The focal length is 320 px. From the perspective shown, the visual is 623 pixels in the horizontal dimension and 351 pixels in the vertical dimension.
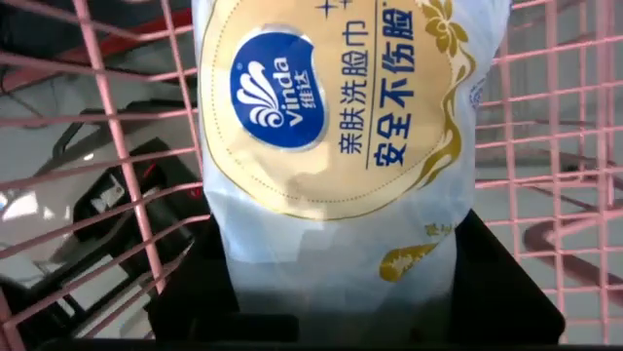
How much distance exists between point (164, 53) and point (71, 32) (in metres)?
0.214

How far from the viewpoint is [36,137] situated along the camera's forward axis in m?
0.980

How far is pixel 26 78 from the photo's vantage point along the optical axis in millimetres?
895

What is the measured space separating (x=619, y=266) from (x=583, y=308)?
0.135 m

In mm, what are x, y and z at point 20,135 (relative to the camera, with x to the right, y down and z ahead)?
(-891, -141, 988)

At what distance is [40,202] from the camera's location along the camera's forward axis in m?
0.741

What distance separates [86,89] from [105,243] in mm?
509

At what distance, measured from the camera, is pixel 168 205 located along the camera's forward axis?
0.698m

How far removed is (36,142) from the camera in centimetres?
98.5

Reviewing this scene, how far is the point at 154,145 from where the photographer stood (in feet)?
2.171

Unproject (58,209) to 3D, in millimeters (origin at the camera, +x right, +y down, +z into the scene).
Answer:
(-577, 67, 737)

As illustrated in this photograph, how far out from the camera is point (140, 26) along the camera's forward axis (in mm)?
747

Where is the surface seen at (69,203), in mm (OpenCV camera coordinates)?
(-546, 53, 729)

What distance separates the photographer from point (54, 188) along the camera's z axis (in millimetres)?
724

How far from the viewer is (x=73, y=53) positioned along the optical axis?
2.653ft
